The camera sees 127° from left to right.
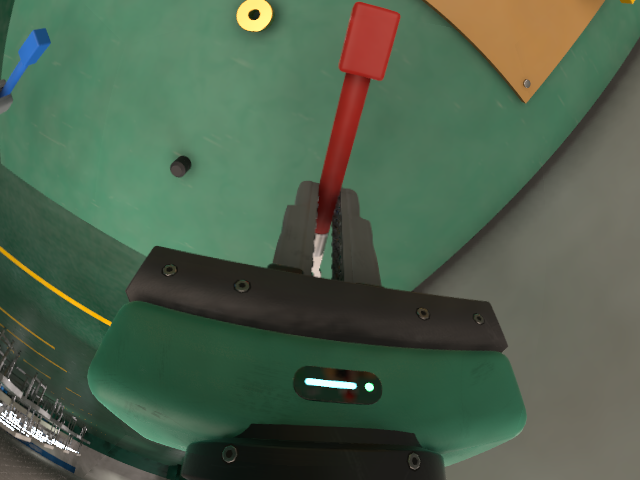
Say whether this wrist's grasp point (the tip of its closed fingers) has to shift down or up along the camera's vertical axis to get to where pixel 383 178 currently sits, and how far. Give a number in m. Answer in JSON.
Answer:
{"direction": "up", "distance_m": 0.039}

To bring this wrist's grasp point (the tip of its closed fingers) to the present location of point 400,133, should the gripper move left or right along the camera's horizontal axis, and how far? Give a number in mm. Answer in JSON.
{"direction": "right", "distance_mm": 72}

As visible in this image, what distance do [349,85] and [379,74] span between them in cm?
1.5

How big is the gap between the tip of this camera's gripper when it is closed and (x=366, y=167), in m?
0.126

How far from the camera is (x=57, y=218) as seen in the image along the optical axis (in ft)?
4.429

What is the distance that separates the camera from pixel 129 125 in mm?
242

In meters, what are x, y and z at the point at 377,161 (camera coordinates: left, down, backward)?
(-0.056, -0.076, -0.268)

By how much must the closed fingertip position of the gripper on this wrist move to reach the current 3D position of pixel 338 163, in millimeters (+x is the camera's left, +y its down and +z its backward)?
(-6, -15, 24)

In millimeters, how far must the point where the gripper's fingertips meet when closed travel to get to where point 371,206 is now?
146

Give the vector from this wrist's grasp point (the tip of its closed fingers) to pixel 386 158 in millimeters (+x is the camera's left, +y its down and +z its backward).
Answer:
(-61, -56, -102)

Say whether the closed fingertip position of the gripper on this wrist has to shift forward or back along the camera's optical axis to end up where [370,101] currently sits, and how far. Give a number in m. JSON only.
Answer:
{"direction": "forward", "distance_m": 0.069}

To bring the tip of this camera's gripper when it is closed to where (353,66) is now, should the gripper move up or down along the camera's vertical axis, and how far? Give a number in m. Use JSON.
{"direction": "up", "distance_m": 0.050}

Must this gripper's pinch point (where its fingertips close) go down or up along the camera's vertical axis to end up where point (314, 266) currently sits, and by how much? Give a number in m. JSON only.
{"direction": "down", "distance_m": 0.041}

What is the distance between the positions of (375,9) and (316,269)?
0.515 feet

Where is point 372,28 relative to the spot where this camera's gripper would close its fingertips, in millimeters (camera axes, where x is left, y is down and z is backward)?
(-18, -64, 69)

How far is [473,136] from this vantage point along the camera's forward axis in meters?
0.245

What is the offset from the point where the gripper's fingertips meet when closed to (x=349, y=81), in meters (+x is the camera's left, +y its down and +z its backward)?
(-0.010, -0.048, 0.048)

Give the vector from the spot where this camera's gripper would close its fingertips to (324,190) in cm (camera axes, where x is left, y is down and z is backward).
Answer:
(0.1, -0.3, 1.4)

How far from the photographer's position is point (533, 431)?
0.156 meters
